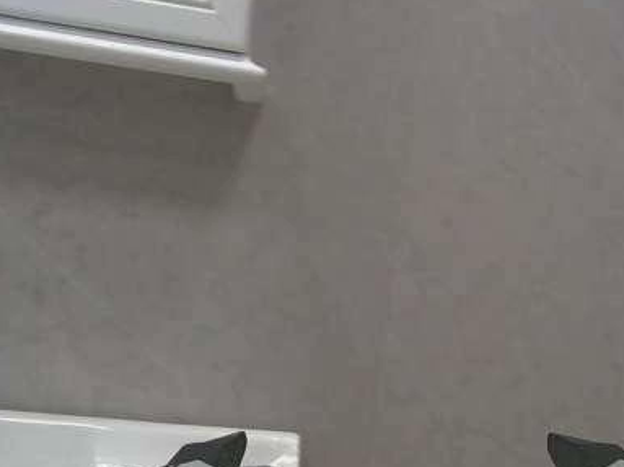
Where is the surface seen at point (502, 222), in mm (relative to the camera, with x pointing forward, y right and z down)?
(733, 223, -13)

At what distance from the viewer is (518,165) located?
0.732 metres

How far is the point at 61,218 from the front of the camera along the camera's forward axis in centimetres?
70.0

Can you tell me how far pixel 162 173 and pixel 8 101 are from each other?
0.166 meters

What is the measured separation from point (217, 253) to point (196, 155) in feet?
0.351

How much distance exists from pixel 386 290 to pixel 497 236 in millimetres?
145

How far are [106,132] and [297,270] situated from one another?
248 mm

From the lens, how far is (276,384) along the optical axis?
721 millimetres

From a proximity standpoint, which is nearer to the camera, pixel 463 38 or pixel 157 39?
pixel 157 39

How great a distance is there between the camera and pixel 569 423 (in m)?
0.744

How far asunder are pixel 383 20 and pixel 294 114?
0.469 feet

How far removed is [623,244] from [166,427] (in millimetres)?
575

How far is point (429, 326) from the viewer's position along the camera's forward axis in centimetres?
73.2

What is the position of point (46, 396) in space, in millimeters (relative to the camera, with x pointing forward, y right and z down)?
(704, -290, 179)

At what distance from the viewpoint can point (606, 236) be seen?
0.741m

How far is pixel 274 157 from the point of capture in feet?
2.339

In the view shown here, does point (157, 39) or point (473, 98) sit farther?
point (473, 98)

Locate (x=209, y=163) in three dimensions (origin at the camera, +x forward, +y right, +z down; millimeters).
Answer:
(708, -109, -74)

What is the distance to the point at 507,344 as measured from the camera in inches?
29.07

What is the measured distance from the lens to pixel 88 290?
2.308 feet

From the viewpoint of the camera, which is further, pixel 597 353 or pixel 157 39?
pixel 597 353
